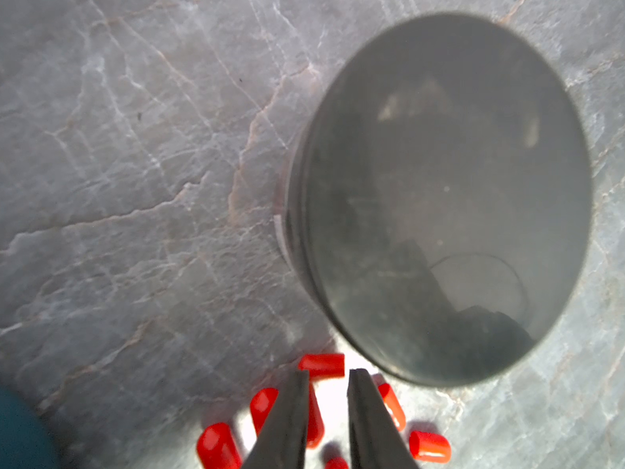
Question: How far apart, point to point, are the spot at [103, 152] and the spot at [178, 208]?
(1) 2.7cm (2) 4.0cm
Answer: (1) 2.7cm

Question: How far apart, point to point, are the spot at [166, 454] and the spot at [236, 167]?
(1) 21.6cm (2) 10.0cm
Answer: (2) 10.0cm

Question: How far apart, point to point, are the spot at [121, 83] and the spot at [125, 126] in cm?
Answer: 1.3cm

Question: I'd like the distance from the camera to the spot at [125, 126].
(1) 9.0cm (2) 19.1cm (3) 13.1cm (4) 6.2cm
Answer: (1) 9.0cm

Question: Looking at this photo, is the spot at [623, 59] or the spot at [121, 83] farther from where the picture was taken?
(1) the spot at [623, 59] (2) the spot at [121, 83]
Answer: (1) the spot at [623, 59]

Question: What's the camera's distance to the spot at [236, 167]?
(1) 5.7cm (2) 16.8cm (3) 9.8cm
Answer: (3) 9.8cm

